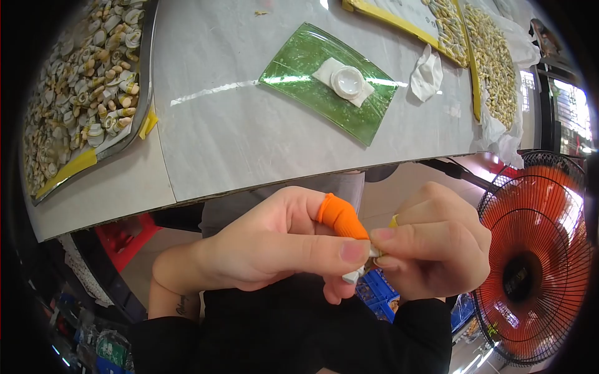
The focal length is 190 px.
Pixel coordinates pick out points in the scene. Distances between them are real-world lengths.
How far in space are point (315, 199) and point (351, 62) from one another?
0.373 feet

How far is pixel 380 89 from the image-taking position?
13.9 centimetres

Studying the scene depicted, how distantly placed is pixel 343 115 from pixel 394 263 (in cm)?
11.5

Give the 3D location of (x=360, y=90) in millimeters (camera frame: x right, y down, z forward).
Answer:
(43, -84, 131)

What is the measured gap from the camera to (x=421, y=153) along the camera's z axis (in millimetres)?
182

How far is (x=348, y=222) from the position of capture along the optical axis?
4.33 inches

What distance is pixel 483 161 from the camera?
1466 mm

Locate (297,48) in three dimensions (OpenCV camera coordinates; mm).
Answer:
(-7, -110, 112)

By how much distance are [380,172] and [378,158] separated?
96.6cm

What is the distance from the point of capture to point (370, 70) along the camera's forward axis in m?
0.130

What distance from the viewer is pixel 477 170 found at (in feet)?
4.746

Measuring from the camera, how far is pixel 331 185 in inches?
12.92

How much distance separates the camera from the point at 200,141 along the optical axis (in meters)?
0.125

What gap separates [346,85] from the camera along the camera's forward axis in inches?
5.09

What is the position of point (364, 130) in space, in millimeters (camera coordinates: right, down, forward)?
(49, -56, 151)
